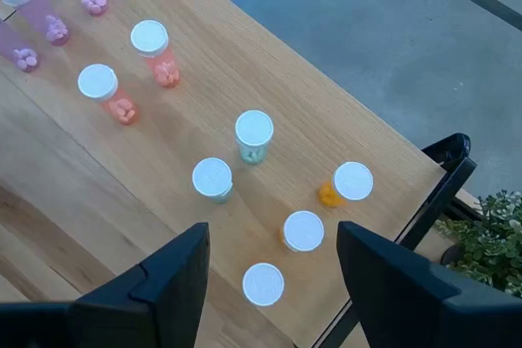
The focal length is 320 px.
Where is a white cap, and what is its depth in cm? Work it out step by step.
Position in the image: (262, 282)
Opposite edges: (263, 262), (263, 305)
Size in the image = 305 - 262 = 43 px
True size: about 2.6 cm
Depth = focal length * true size / size in the image = 320 * 2.6 / 43 = 19.3 cm
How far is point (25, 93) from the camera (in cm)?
28.9
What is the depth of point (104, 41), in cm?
29.7
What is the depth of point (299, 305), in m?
0.261
